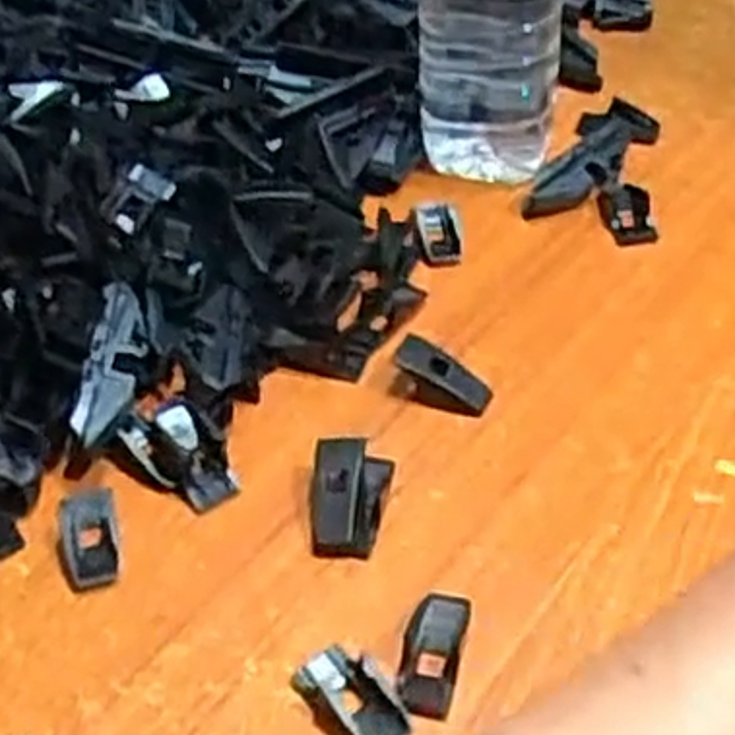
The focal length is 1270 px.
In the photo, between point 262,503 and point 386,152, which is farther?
point 386,152

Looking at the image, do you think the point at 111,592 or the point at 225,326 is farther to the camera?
the point at 225,326

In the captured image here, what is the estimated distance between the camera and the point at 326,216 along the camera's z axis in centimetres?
56.1

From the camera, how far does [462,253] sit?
22.61 inches

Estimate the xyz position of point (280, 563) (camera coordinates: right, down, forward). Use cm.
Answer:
(-3.0, 6.7, 45.5)

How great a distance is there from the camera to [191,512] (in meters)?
0.471

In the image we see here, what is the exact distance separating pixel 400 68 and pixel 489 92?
0.188ft

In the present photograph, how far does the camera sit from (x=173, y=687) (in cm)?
42.0

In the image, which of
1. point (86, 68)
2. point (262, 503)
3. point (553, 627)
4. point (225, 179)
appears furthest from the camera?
point (86, 68)

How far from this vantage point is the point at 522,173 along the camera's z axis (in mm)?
615

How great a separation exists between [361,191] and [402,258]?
1.69 inches

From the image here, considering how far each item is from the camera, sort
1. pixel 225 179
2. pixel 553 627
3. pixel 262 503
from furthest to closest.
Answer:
1. pixel 225 179
2. pixel 262 503
3. pixel 553 627

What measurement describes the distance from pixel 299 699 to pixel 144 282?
183 millimetres

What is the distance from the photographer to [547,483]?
472mm

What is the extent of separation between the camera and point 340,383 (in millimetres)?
517

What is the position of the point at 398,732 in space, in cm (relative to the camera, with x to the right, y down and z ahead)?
(1.0, 11.0, 40.1)

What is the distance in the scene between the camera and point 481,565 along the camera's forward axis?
446 millimetres

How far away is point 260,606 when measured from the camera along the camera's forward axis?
17.40 inches

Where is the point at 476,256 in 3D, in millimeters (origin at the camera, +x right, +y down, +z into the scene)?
(49, -50, 573)

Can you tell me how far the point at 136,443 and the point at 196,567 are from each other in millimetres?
60

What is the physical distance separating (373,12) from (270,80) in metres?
0.085

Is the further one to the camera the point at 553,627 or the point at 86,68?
the point at 86,68

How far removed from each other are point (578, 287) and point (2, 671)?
277mm
